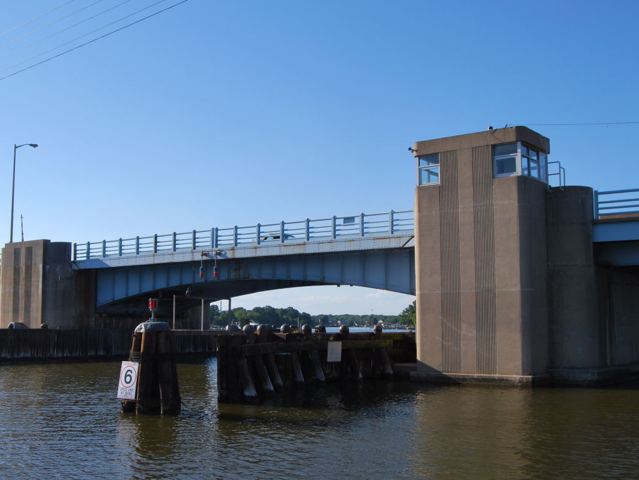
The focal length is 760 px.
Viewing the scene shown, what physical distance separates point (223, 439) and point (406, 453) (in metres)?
4.22

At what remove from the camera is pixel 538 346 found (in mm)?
29651

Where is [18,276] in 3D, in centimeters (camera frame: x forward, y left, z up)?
(5371, 2184, -265)

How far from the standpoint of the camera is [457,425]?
64.3 feet

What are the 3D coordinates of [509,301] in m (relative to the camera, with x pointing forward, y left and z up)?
(29.30, -7.05, -2.29)

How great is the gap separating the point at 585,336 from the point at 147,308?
3703 cm

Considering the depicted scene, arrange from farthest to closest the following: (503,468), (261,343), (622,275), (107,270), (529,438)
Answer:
(107,270), (622,275), (261,343), (529,438), (503,468)

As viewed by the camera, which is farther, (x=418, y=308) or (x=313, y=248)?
(x=313, y=248)

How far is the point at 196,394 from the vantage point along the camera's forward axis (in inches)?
1074

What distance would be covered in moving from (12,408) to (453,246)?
1758cm

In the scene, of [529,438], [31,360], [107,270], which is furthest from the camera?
[107,270]

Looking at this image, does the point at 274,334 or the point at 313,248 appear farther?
the point at 313,248

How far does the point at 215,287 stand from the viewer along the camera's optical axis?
163 feet

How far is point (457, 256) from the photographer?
1212 inches

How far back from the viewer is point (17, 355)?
43633 mm

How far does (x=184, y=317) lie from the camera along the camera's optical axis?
207ft

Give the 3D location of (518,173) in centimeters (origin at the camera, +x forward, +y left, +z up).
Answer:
(2991, -753, 250)

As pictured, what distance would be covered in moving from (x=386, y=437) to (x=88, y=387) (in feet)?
50.8

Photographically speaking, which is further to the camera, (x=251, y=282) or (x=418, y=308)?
(x=251, y=282)

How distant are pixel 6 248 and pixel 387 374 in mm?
33659

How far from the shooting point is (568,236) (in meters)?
30.6

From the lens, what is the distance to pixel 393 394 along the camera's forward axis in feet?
90.5

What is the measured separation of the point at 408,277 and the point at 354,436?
62.6ft
